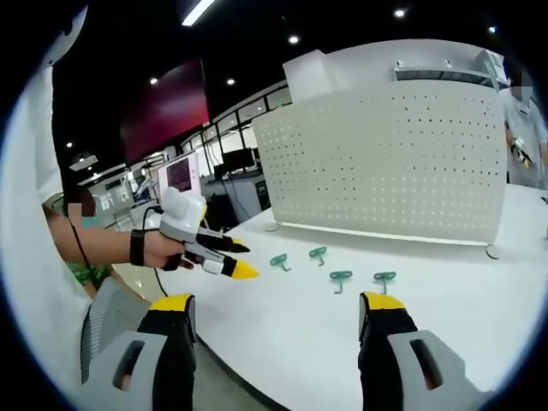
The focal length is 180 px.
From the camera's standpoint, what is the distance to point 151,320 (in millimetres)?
64

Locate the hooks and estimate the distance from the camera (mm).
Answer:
[341,276], 317 mm

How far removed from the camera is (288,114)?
0.45 metres

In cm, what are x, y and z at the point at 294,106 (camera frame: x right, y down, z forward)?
(4.9, -28.0, 42.3)

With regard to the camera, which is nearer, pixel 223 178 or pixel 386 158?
pixel 386 158

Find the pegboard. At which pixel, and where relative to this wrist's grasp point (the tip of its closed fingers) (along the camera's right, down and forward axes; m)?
[386, 163], offset (0.234, -0.164, 0.213)

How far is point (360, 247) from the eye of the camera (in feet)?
1.32

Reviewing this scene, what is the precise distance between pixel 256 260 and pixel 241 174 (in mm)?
2616

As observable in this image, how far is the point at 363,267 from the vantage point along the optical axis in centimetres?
33.3

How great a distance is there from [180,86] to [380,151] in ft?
2.55

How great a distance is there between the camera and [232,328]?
0.26 m

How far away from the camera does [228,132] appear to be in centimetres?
480.8

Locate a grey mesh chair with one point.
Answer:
[107, 312]

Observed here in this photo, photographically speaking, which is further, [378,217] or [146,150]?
[146,150]

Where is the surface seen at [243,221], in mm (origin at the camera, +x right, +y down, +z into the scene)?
(-502, 146, 2718)

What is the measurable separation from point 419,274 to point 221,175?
3028 mm

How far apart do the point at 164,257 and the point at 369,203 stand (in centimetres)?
45.1

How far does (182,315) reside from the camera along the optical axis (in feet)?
0.25

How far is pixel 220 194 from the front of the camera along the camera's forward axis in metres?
2.71

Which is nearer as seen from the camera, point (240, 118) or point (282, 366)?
point (282, 366)
